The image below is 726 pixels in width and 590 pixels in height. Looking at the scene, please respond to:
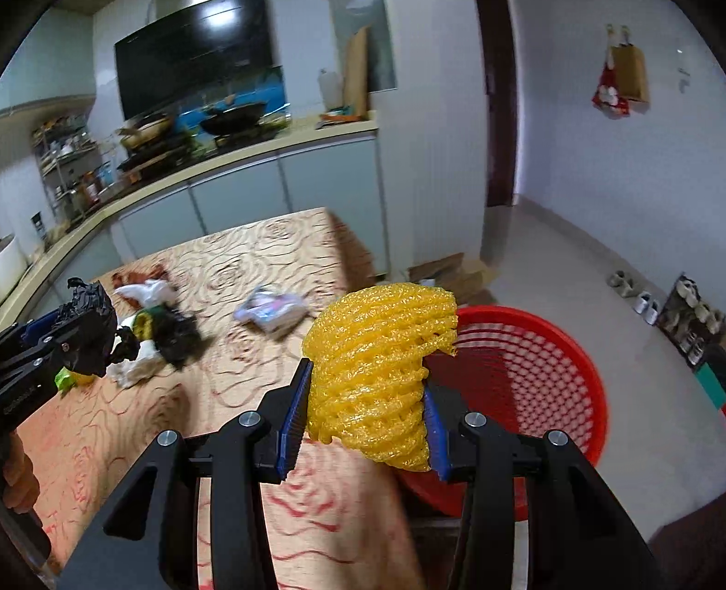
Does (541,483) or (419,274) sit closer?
(541,483)

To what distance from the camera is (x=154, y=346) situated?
0.800 feet

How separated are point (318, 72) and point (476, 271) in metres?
1.29

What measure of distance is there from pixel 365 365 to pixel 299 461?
0.423 ft

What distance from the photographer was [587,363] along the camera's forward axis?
0.20 meters

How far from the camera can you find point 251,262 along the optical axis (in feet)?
1.28

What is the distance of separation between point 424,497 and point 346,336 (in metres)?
0.13

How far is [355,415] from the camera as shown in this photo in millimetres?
85

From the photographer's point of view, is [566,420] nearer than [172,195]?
Yes

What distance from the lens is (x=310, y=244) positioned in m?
0.41

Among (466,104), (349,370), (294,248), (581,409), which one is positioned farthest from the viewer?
(466,104)

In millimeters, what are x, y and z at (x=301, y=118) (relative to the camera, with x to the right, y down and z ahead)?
(-332, -953, 1296)

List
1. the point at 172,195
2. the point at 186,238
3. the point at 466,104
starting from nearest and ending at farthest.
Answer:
the point at 466,104 < the point at 172,195 < the point at 186,238

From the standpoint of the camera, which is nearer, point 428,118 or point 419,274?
point 428,118

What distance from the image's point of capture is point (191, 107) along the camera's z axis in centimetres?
104.6

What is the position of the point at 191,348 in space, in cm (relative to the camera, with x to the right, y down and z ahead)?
(-18.5, 5.7, 26.2)

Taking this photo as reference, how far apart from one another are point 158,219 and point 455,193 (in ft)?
3.70

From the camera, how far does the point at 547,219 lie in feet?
5.86

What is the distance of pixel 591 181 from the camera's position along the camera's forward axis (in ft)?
4.20

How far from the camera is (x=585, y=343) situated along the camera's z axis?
0.94 meters

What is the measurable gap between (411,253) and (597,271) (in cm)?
124.7

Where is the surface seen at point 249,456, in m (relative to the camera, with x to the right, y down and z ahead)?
(-0.030, 0.043, 0.062)

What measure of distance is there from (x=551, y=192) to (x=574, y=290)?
92.9cm
